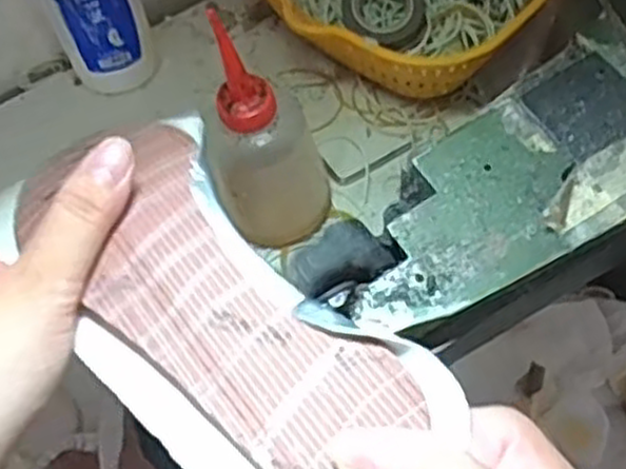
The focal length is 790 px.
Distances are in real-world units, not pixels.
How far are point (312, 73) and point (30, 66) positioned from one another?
19.0 centimetres

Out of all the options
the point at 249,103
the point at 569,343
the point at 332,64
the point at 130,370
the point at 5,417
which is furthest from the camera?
the point at 332,64

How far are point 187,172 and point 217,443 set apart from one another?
0.102 metres

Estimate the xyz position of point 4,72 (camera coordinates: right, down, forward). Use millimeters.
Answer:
(-204, -109, 550)

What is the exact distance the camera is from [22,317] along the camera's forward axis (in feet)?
0.876

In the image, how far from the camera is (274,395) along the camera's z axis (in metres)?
0.264

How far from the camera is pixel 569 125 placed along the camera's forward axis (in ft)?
1.017

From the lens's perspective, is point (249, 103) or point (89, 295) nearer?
point (89, 295)

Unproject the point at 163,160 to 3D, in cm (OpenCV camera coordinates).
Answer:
(-5.8, -3.0, 32.2)

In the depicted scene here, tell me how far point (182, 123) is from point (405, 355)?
0.484 feet

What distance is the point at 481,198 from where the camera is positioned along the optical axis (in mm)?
301

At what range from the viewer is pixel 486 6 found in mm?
519

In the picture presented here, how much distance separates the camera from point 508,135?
31.2 cm

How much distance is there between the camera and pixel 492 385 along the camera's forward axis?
43.0 centimetres

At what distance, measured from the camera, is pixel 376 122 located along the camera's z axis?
0.534 m

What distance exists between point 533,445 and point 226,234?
0.129 meters

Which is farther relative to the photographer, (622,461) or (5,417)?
(622,461)

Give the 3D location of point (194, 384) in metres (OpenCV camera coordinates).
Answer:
(-0.037, 0.047, 0.270)

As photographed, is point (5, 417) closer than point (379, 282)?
Yes

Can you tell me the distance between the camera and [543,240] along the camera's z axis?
29.0 centimetres

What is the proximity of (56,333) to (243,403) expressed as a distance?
0.214 feet

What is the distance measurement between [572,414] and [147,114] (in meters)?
0.328

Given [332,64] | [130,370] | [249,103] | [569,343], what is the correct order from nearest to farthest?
[130,370] < [249,103] < [569,343] < [332,64]
